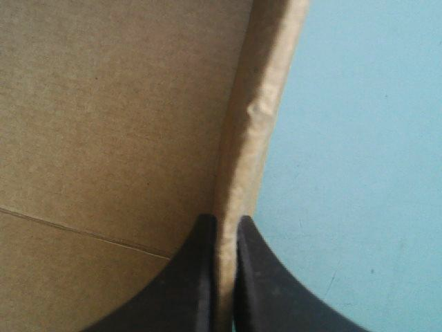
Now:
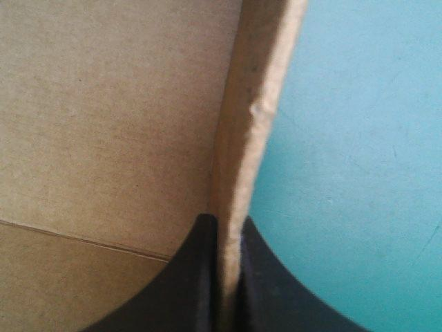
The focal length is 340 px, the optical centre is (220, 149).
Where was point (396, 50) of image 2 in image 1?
[305, 160]
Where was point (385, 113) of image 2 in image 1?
[301, 198]
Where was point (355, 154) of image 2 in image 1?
[284, 224]
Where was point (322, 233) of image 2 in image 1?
hidden
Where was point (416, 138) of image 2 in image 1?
[321, 215]
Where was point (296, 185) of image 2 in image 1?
hidden
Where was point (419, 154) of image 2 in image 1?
[323, 226]
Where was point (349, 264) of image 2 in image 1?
hidden
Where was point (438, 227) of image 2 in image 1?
[339, 277]
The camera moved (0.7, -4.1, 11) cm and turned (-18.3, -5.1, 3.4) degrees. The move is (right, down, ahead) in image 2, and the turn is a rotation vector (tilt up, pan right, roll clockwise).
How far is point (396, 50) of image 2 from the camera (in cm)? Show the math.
Match in image 1: (305, 160)
Lens distortion: small
Corrected for the turn = (305, 160) rotated by (18.3, 5.1, -3.4) degrees = (340, 41)
Disparity in x = 340 - 396 = -56 px
Pixels from centre = 340 - 220 = 120 px
Depth = (focal length * move right - pixels from centre * move ahead) / disparity = (340 * 0.7 - 120 * 11) / (-56) = (238 - 1320) / (-56) = -1082 / (-56) = 19.3 cm
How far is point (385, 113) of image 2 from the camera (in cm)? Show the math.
Match in image 1: (301, 198)
Lens distortion: small
Corrected for the turn = (301, 198) rotated by (18.3, 5.1, -3.4) degrees = (334, 82)
Disparity in x = 334 - 385 = -51 px
Pixels from centre = 334 - 220 = 114 px
Depth = (focal length * move right - pixels from centre * move ahead) / disparity = (340 * 0.7 - 114 * 11) / (-51) = (238 - 1254) / (-51) = -1016 / (-51) = 19.9 cm
